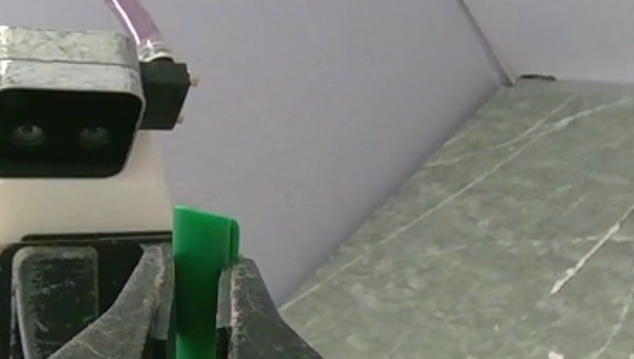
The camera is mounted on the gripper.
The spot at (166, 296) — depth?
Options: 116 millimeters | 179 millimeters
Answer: 116 millimeters
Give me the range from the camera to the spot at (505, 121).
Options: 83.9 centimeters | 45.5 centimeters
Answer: 83.9 centimeters
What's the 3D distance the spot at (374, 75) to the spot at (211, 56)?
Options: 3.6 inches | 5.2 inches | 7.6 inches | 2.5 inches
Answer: 7.6 inches
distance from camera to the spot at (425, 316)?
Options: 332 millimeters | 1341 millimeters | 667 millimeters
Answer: 667 millimeters
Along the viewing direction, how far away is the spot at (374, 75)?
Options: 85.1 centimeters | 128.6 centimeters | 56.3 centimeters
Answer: 85.1 centimeters
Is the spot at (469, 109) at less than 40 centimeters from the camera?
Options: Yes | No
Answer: No
